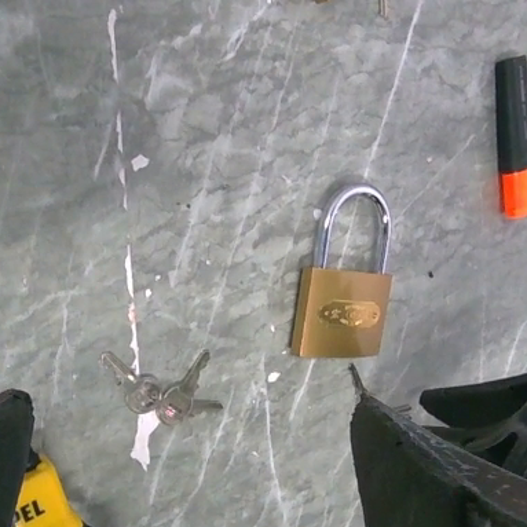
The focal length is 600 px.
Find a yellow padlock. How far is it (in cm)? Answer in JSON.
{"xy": [343, 296], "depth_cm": 33.6}
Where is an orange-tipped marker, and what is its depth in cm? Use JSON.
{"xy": [513, 103], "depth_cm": 39.1}
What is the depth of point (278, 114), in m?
0.304
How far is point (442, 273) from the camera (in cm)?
40.6
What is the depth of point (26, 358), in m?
0.260
